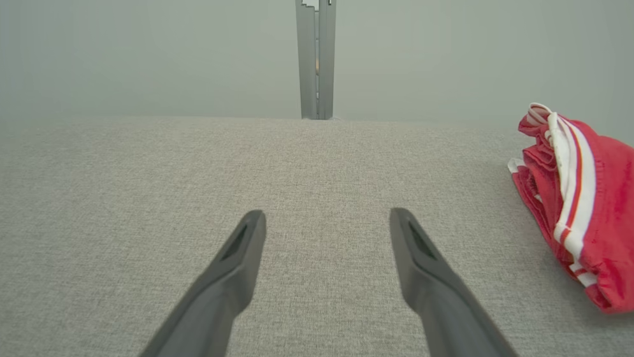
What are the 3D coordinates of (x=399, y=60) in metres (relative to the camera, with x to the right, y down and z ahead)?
(0.172, -0.247, 0.674)

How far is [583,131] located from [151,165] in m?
0.388

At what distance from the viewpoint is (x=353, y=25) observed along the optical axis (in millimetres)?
646

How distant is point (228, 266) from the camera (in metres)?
0.082

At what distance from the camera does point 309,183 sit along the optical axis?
0.293 m

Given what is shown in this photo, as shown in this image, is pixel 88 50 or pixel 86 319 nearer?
pixel 86 319

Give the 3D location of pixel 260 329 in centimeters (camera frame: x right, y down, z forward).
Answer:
(-3.3, 8.8, 17.9)

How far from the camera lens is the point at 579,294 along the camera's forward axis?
20.0 centimetres

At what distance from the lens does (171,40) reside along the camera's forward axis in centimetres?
67.4

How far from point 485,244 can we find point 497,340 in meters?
0.196

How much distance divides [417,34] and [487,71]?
0.171 metres

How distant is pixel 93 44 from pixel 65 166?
0.509 m

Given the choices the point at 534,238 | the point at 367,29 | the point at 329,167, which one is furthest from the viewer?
the point at 367,29

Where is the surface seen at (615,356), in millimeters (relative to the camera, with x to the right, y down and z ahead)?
(170, 101, 168)

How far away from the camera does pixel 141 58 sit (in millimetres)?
697

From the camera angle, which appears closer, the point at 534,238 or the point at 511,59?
the point at 534,238

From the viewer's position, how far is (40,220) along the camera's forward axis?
254 millimetres

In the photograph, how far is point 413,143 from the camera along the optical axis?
1.204ft

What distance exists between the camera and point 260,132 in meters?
0.395

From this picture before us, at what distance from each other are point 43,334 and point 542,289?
313 mm

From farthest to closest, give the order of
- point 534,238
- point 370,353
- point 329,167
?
point 329,167 → point 534,238 → point 370,353

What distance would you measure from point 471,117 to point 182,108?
67.2 cm

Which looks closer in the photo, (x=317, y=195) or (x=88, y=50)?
(x=317, y=195)
